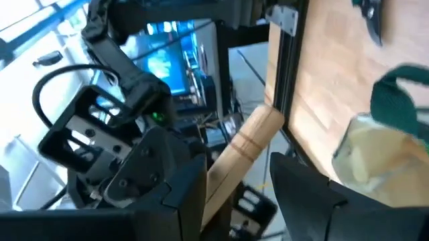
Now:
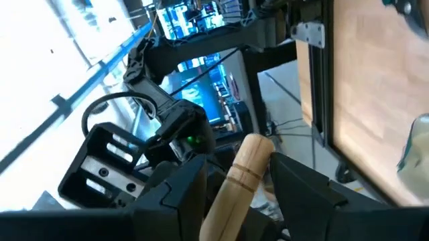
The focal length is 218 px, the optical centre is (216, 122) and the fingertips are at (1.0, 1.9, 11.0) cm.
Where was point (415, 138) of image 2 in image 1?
[350, 133]
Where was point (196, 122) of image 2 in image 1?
[160, 100]
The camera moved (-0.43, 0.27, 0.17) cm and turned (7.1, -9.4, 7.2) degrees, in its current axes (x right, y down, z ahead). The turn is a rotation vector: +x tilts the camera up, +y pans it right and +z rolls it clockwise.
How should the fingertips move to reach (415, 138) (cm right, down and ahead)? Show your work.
In image 1: (350, 133)
Lens distortion: small
Without the rotation = (350, 133) rotated by (-7.1, 9.4, -7.2) degrees = (409, 142)
Shift in x = 409 - 415 = -6 px, too small to triangulate
Estimated depth ~ 18.9 cm
Right of the camera ~ 17.6 cm
Down from the camera ~ 1.4 cm
From the fingertips = (right, down, depth) - fingertips = (17.6, 1.4, 18.9) - (1.0, 1.9, 11.0) = (16.6, -0.5, 7.9) cm
Would the fingertips close on that exact spot? no
